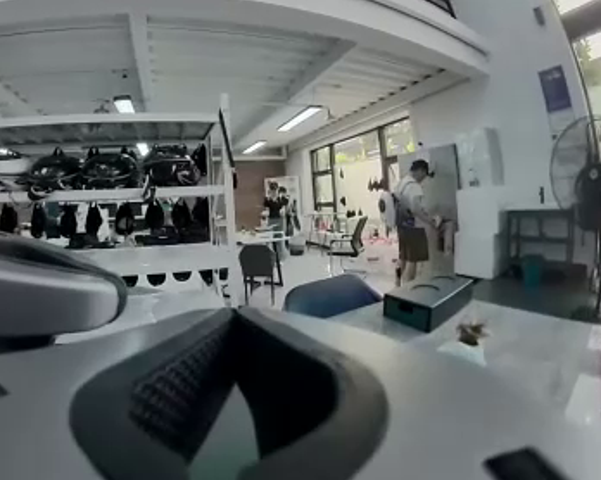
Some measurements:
depth of the point at <78, 168>
[m]
about 1.11 m
Find the depth of the point at <377, 9>. [m]
about 1.65 m
Camera distance of the point at <341, 266> (m)?
about 4.37 m
Say whether the point at <379, 92> sits closer to the lens than the point at <168, 30> does.
no
Depth ordering question: the point at <410, 107> in front of the point at <123, 220> relative to the camera?
no
